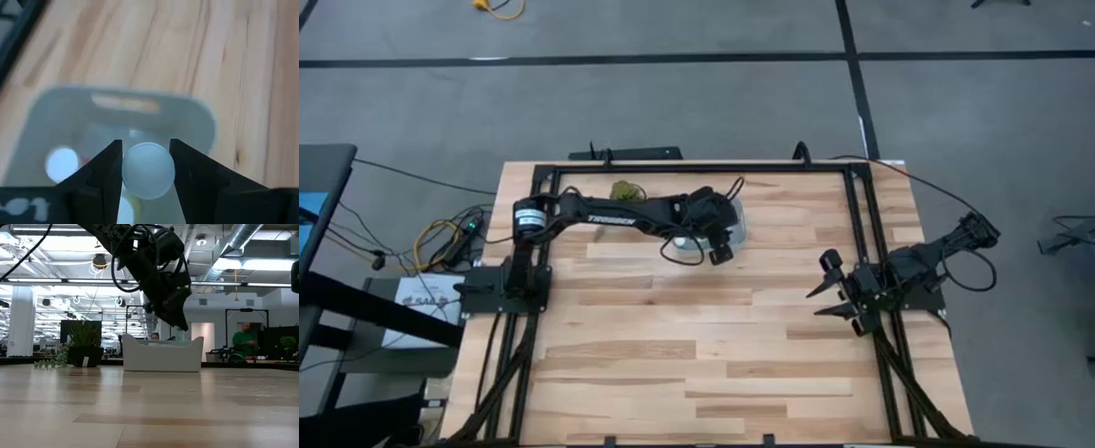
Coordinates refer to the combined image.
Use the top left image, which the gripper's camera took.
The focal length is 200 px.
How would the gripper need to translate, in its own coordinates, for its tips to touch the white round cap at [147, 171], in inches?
Left: 0.1 in, down: 0.0 in, back: 0.7 in.

